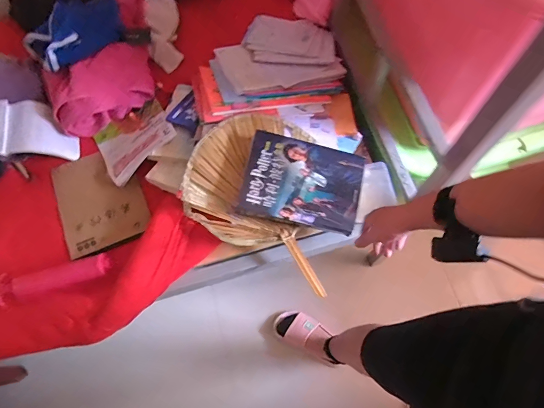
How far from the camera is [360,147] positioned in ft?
2.85

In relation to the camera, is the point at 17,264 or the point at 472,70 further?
the point at 17,264

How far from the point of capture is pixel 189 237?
78.4cm

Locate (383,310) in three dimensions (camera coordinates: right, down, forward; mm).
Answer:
(350, 331, 1115)

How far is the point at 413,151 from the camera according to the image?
2.842 feet

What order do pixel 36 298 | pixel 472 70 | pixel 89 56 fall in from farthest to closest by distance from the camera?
pixel 89 56 → pixel 36 298 → pixel 472 70

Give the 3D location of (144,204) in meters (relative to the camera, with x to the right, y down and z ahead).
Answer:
(-0.281, 0.002, 0.833)

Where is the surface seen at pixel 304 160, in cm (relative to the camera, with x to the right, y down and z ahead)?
(7.0, -9.2, 76.6)

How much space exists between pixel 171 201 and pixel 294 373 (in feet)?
2.23

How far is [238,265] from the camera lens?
32.72 inches

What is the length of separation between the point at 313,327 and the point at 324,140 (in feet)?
1.98

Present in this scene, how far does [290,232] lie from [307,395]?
622mm

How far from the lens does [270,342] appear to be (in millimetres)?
1152

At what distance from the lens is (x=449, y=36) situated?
0.67m

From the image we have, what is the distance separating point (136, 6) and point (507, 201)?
94.2cm

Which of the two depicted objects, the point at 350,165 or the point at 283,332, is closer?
the point at 350,165

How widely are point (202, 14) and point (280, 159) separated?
1.685ft

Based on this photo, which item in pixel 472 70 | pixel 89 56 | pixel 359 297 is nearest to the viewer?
pixel 472 70

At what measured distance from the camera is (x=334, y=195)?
0.75 metres

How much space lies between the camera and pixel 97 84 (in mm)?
864

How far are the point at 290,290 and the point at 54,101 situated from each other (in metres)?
0.81

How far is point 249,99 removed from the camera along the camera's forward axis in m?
0.85

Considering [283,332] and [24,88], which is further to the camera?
[283,332]
